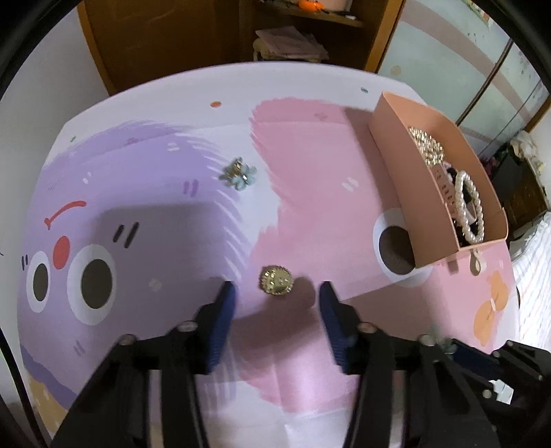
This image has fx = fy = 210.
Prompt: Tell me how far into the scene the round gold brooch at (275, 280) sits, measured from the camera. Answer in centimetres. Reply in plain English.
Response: Seen from the camera, the round gold brooch at (275, 280) lies at a depth of 13.3 centimetres.

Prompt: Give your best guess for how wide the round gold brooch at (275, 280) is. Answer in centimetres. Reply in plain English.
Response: The round gold brooch at (275, 280) measures 2.3 centimetres across.

